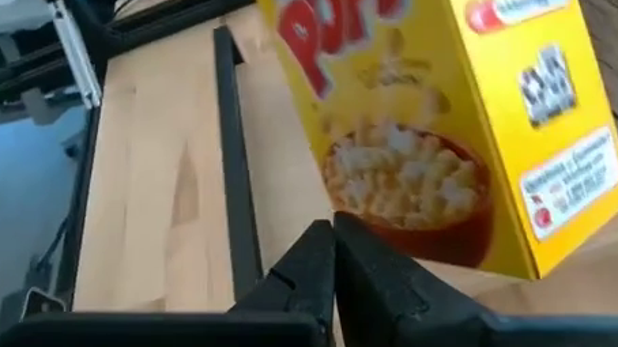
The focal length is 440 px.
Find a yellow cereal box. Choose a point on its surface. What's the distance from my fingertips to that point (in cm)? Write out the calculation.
Where the fingertips would meet: at (330, 229), depth ≈ 10.9 cm
Yellow cereal box: at (437, 59), depth ≈ 9.6 cm
Ahead = object depth - fingertip depth = 9.6 - 10.9 = -1.3 cm
Right of the fingertips ≈ 2.2 cm
Down from the fingertips ≈ -3.9 cm
Distance = √(ahead² + right² + down²) = √((-1.3)² + 2.2² + (-3.9)²) = 4.7 cm
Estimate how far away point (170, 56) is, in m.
0.634
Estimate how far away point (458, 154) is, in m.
0.100
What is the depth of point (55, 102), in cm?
135.5
